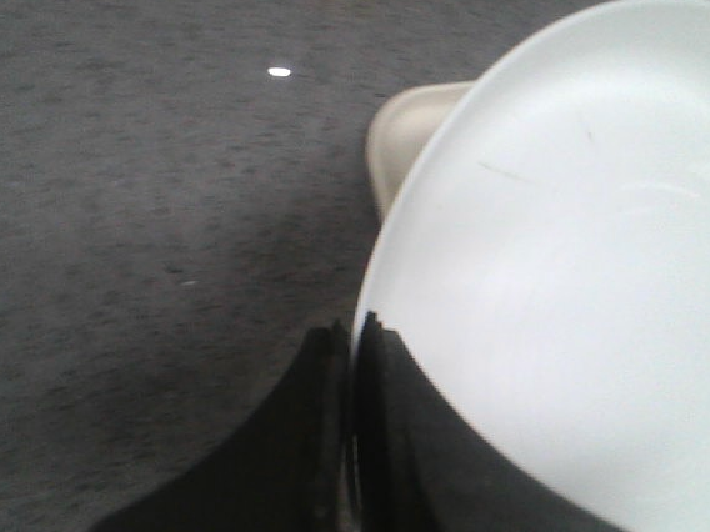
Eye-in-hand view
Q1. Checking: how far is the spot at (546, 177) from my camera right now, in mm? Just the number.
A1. 159

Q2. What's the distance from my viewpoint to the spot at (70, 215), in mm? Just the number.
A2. 238

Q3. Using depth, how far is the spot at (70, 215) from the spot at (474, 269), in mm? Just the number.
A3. 164

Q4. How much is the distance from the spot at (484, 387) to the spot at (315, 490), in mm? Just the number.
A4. 97

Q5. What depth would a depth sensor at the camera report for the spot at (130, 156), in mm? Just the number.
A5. 251

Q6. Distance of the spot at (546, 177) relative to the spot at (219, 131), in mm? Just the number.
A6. 155

